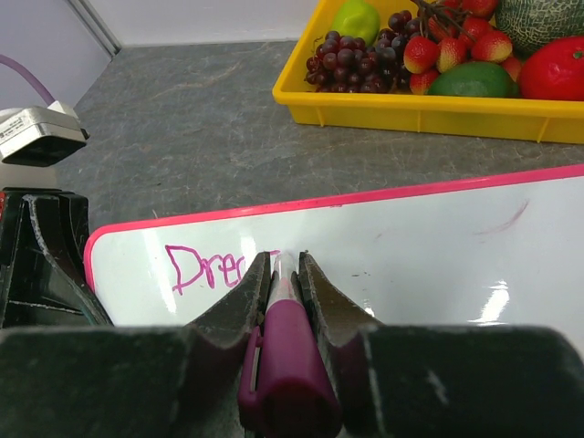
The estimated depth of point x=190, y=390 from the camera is 0.038 m.
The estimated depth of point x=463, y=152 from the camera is 0.408 m.
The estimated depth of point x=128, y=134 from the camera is 0.612 m.
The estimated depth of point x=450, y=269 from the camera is 0.186 m.
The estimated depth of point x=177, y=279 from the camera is 0.237 m.
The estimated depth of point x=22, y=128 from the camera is 0.234 m.
